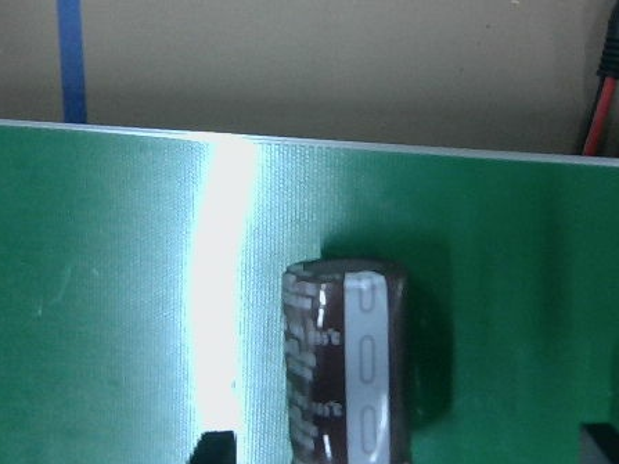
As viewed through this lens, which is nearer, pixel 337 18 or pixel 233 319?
pixel 233 319

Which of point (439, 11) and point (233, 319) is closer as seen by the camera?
point (233, 319)

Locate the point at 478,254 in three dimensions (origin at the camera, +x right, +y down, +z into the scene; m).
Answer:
(0.043, 0.006, 0.159)

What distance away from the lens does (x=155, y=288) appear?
0.187 meters

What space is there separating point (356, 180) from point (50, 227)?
0.094 m

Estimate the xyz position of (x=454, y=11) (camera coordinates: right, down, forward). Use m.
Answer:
(0.050, -0.076, 0.215)

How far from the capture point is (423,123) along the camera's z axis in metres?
0.223

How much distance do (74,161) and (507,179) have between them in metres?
0.121

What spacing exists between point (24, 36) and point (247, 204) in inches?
5.82

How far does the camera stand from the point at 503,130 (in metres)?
0.216

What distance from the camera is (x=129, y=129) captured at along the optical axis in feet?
0.600

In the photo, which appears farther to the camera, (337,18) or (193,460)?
(337,18)

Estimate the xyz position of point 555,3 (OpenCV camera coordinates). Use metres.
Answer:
(0.082, -0.076, 0.205)

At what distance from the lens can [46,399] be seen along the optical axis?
203mm

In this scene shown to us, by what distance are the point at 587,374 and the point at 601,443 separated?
0.032 m

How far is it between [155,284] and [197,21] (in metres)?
0.108

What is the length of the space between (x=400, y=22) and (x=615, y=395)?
13.9cm

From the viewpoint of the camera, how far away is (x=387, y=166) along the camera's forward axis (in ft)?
0.532

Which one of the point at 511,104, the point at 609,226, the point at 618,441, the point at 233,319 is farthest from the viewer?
the point at 511,104

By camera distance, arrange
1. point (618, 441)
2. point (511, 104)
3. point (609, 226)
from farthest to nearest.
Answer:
point (511, 104) > point (609, 226) > point (618, 441)

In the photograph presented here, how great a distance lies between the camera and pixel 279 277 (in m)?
0.175

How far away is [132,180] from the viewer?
0.184m

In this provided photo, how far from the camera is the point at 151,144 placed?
18.1cm
